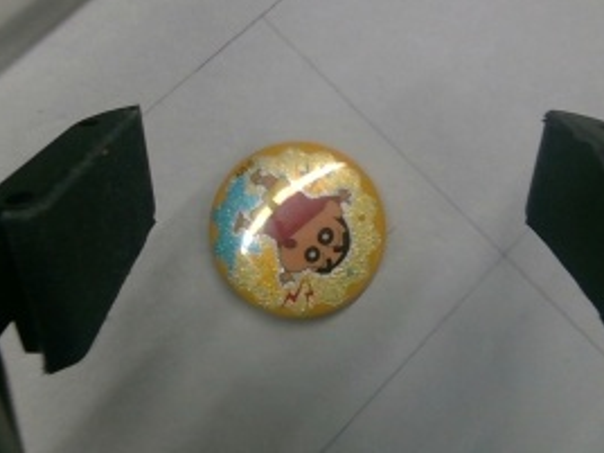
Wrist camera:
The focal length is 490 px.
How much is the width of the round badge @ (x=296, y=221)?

Close to 43 mm.

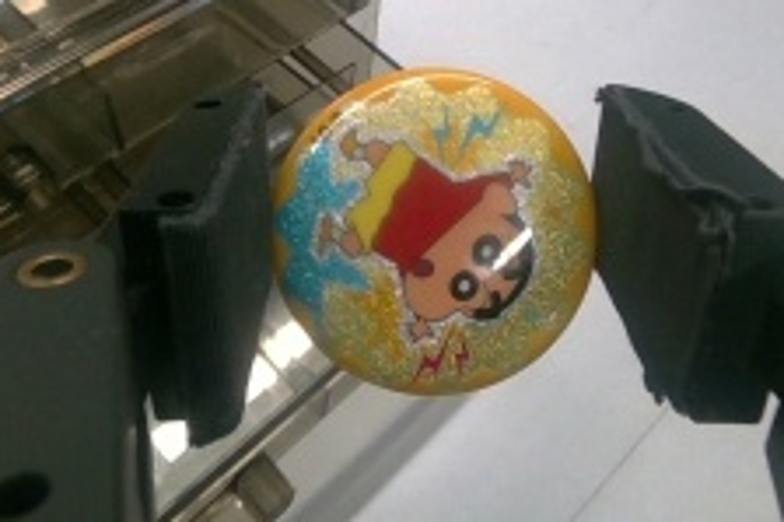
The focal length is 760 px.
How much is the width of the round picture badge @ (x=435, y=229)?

Close to 41 mm.

